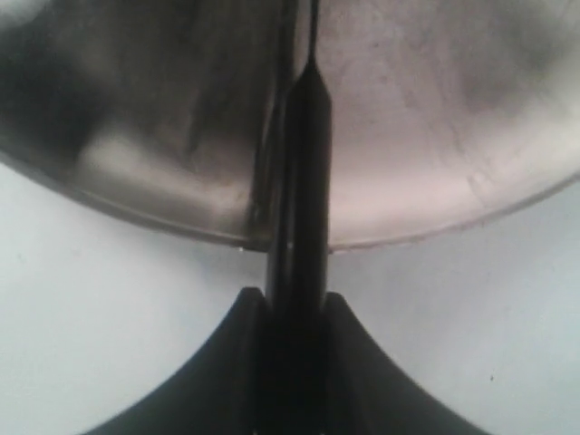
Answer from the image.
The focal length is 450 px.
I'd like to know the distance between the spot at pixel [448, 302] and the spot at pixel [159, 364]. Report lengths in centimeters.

10.3

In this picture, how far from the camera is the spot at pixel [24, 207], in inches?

5.2

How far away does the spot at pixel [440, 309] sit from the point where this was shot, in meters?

0.161

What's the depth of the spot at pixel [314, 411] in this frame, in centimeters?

10.2

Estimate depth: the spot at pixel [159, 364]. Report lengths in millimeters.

154

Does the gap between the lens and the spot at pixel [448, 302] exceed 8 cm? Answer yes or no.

yes

